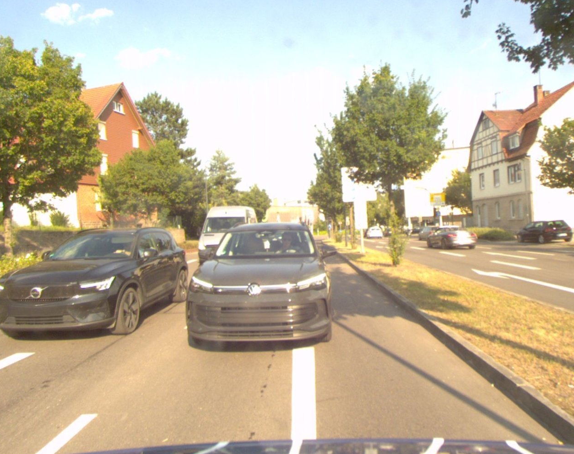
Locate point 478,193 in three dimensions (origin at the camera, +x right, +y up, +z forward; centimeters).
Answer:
(1948, 345, 4175)

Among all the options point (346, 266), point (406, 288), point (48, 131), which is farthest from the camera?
point (346, 266)

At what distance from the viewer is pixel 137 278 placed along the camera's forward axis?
266 inches

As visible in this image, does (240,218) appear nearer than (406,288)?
No

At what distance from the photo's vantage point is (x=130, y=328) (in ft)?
21.0

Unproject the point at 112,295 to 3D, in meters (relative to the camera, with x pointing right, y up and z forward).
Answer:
(-2.47, -0.98, 6.01)

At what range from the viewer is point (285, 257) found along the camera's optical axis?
701cm

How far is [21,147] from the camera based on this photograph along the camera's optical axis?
689 inches

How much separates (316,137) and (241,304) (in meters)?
20.7

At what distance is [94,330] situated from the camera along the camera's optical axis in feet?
18.5

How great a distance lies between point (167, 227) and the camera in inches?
1752

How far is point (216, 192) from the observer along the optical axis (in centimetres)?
5100

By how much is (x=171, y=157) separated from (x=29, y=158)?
10104 mm

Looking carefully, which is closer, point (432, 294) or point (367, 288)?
point (432, 294)

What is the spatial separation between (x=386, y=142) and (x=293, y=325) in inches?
379

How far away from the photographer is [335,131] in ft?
43.5

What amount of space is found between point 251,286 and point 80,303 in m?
2.54

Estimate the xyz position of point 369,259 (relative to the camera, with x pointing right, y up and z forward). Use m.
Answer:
(3.70, -1.43, 18.33)

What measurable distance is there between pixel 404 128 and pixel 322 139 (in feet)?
38.0

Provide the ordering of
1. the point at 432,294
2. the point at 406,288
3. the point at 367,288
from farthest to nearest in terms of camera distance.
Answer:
the point at 367,288 > the point at 406,288 > the point at 432,294

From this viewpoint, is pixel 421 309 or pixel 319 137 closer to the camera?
pixel 421 309

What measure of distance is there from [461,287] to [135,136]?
3611cm

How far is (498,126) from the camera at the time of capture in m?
36.5
